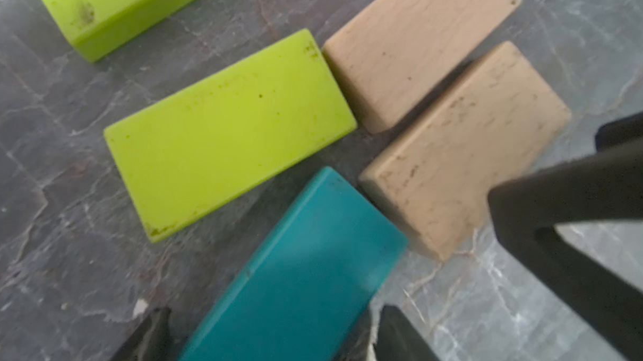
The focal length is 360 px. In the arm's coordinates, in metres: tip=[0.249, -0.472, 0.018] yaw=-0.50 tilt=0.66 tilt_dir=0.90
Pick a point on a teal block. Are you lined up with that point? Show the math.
Teal block: at (301, 284)
Where the gripper would land if lowered straight down: (271, 336)
Gap right in the picture ≈ 0.006 m
Gap up in the picture ≈ 0.014 m
Picture right, in the arm's axes = (cos(yaw), sin(yaw)) = (cos(-0.50), sin(-0.50)) = (0.878, -0.479)
Picture up, in the arm's axes = (-sin(yaw), cos(yaw)) = (0.479, 0.878)
Move = gap right · picture right + gap up · picture up = 0.006 · (0.878, -0.479) + 0.014 · (0.479, 0.878) = (0.012, 0.009) m
Target = tip + move = (0.249, -0.472) + (0.012, 0.009) = (0.261, -0.463) m
Length of the move = √(0.012² + 0.009²) = 0.015 m
Lined up (within 0.02 m)? 0.015 < 0.02, so yes
